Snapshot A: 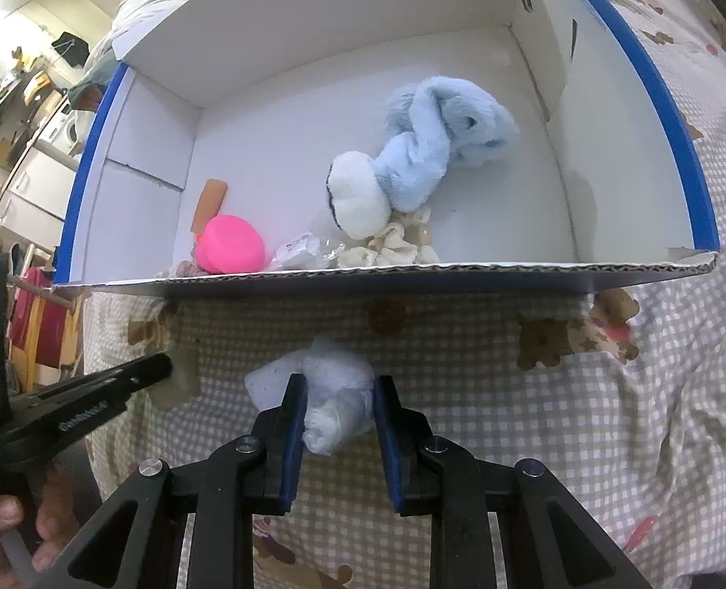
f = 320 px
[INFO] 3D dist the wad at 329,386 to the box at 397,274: 2.7 in
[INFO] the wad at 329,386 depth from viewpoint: 4.8 in
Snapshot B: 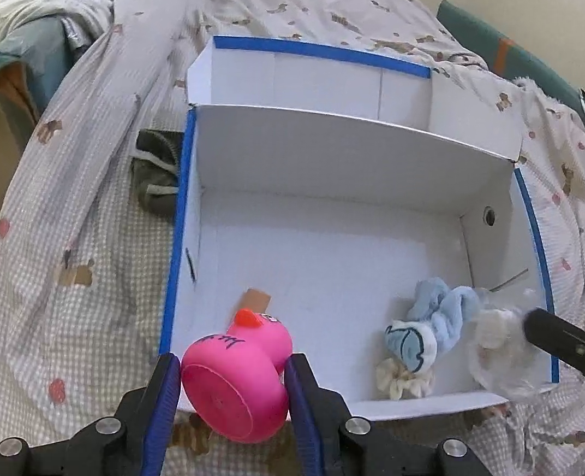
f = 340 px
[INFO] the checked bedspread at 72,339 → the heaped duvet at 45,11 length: 21.7 in
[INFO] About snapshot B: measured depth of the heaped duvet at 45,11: 14.4 in
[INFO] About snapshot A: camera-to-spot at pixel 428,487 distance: 2.6 in
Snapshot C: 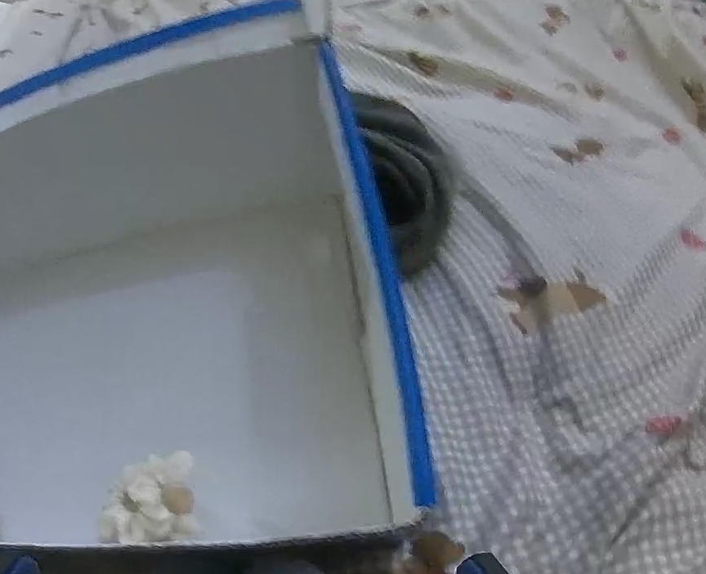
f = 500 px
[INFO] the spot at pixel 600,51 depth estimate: 24.4 in
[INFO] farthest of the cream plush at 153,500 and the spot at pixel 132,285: the spot at pixel 132,285
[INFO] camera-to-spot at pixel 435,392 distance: 10.8 in
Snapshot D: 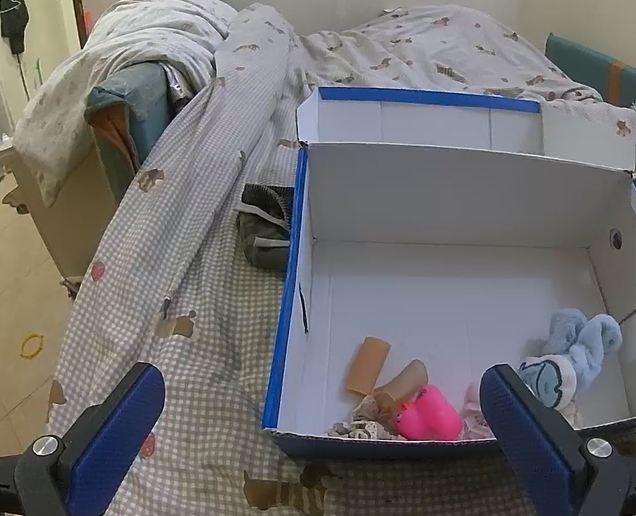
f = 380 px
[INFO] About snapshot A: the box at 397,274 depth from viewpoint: 2.8 in
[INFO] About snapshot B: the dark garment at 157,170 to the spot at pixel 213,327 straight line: 8.5 in
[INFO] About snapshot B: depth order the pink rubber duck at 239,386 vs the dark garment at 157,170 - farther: the dark garment
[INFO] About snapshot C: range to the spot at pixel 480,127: 18.3 in
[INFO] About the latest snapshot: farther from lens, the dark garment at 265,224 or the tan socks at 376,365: the dark garment
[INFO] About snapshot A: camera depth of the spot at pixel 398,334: 6.9 in
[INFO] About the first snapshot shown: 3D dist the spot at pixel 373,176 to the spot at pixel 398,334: 3.4 in
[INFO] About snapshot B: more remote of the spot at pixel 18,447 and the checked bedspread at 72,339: the checked bedspread at 72,339
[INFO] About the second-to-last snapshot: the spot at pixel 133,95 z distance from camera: 9.7 in
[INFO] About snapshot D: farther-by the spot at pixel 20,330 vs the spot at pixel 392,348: 25.6 in
